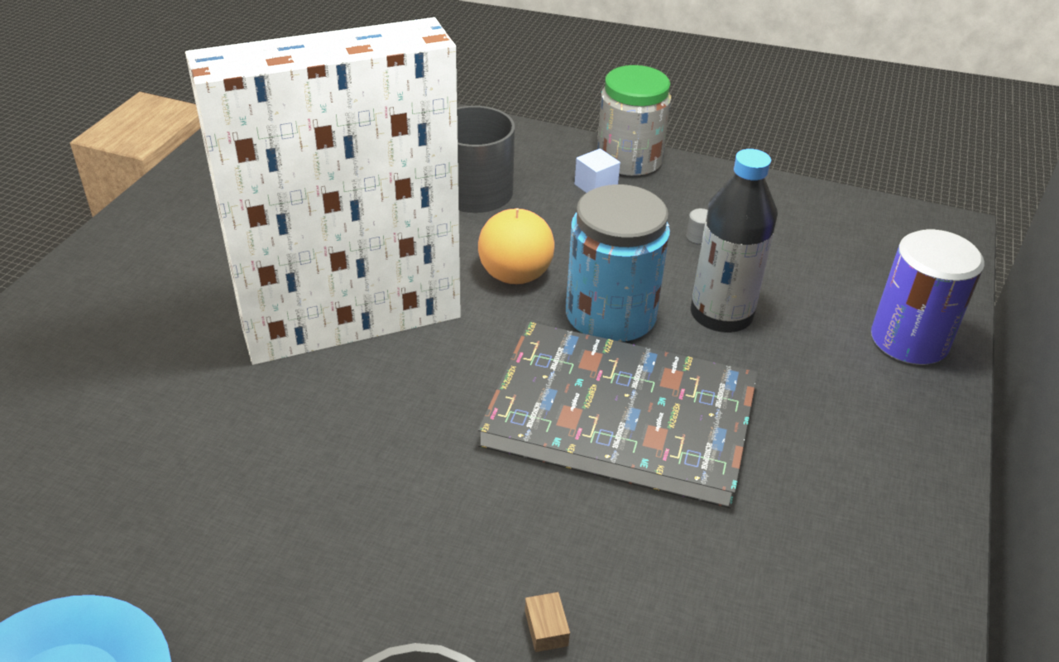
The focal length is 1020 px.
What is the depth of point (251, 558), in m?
0.776
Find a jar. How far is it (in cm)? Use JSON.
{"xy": [634, 118], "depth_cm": 114.0}
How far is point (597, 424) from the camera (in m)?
0.865
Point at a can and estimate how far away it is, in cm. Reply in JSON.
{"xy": [927, 296], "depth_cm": 91.0}
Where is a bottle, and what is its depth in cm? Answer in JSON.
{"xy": [735, 247], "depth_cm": 92.5}
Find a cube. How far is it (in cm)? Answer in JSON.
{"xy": [596, 170], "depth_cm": 113.9}
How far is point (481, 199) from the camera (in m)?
1.121
